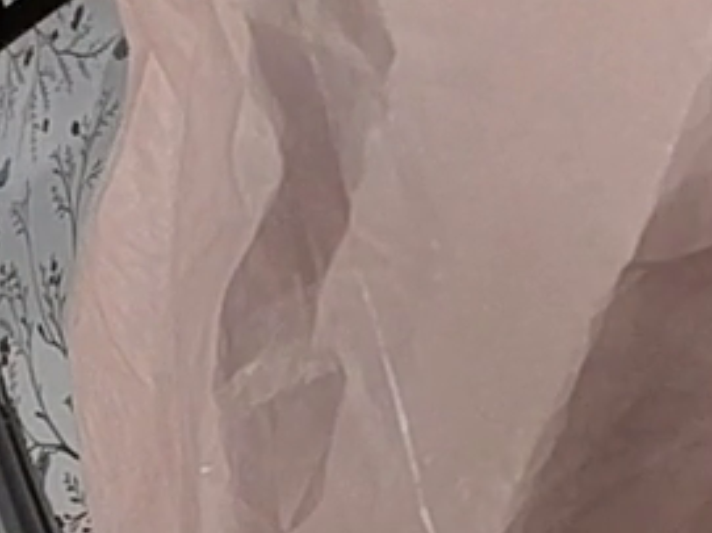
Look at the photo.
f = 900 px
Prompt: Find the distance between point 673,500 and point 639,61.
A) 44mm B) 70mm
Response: A) 44mm

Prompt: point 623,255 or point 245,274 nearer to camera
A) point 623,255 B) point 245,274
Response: A) point 623,255

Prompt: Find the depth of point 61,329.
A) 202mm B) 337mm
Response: B) 337mm

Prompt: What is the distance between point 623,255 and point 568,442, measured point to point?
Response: 19mm

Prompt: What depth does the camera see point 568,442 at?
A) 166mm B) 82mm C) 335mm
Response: B) 82mm

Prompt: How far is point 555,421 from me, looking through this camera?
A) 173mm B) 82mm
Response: B) 82mm

